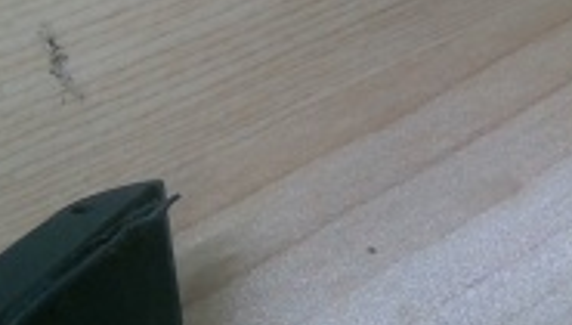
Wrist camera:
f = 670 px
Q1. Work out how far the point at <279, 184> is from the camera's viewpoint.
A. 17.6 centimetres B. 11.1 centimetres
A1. B

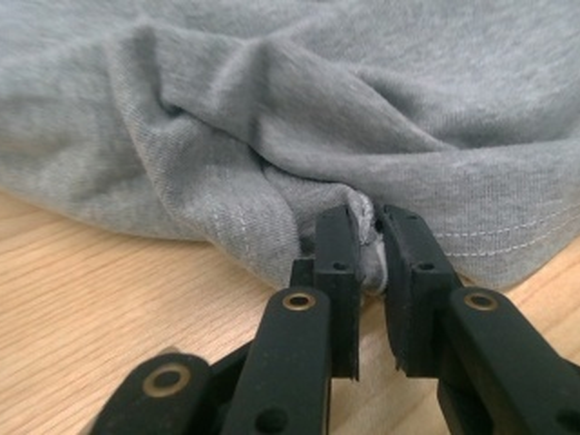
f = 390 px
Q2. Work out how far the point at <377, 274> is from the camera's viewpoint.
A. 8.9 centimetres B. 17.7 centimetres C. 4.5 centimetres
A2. A

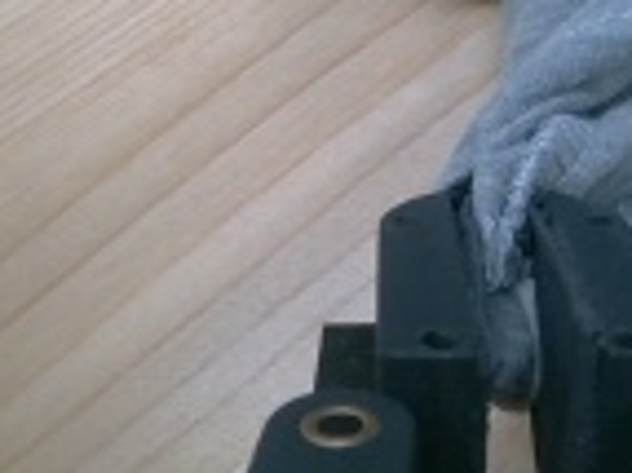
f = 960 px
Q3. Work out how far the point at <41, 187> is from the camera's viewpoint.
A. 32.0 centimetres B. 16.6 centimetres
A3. B

